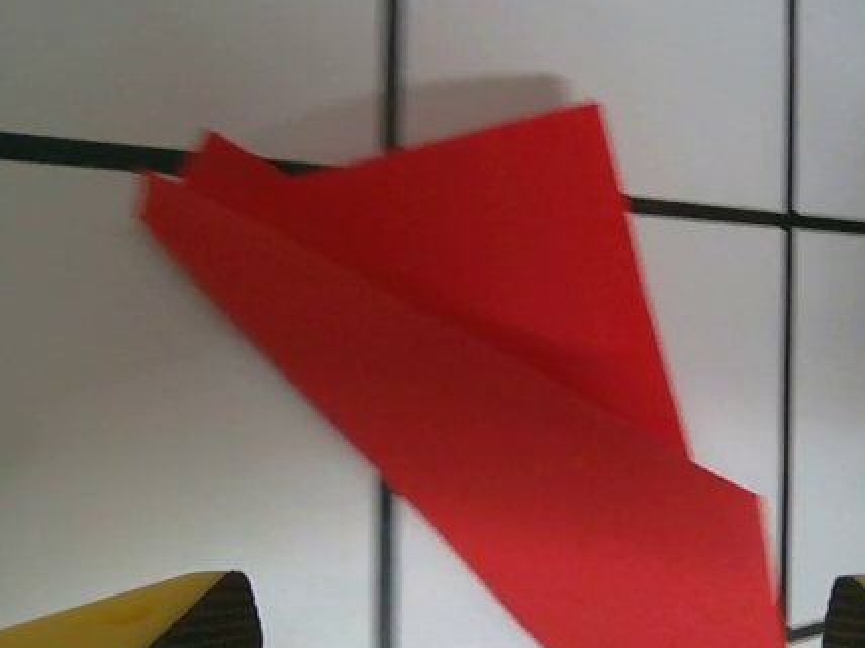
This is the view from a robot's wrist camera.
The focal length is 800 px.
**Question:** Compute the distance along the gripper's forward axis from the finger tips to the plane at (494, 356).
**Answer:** Around 2.1 inches.

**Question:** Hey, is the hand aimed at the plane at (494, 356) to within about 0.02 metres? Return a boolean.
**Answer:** True

